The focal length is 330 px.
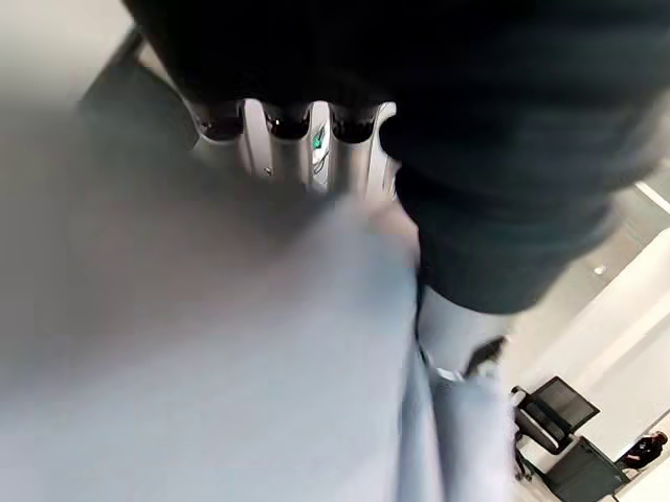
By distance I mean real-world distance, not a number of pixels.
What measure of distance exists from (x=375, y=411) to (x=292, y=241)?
0.181 ft

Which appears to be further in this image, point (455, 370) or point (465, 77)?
point (455, 370)

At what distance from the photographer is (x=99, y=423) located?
0.077m

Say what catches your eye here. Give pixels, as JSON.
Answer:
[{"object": "bunched blue garment", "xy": [229, 366]}]

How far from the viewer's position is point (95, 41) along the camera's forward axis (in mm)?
170

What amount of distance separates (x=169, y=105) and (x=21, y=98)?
0.189ft

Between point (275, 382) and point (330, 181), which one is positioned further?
point (330, 181)

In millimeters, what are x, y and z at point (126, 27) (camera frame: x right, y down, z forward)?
(-120, -135, 181)

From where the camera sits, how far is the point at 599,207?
0.203 ft

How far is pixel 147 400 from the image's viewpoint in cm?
8.1

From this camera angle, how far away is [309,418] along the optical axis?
0.270 feet

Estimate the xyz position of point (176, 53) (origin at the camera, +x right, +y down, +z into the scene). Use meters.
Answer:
(-0.034, -0.044, 0.067)

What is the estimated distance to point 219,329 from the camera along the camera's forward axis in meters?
0.089

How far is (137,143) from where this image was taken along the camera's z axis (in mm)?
139

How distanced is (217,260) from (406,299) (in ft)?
0.193

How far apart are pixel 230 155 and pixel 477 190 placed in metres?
0.088

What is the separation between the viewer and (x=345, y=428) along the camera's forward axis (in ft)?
0.272

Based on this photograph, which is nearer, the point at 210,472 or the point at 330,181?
the point at 210,472
